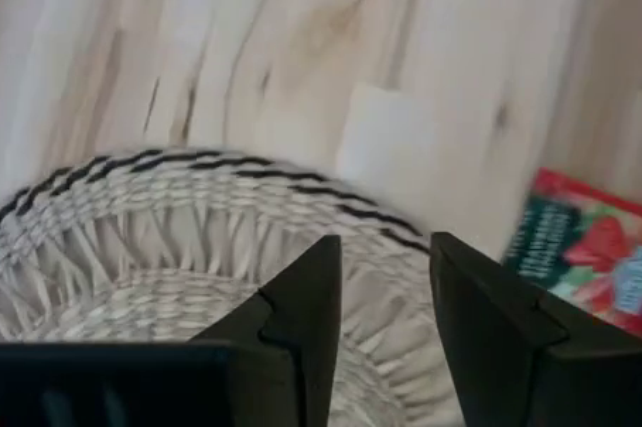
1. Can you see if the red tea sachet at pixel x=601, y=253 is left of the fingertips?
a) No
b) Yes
a)
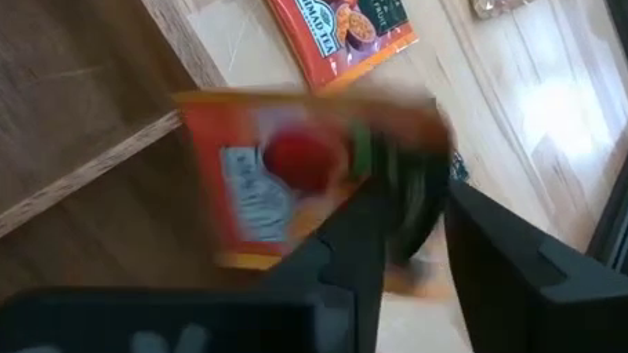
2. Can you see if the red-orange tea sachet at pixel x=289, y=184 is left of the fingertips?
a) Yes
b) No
a)
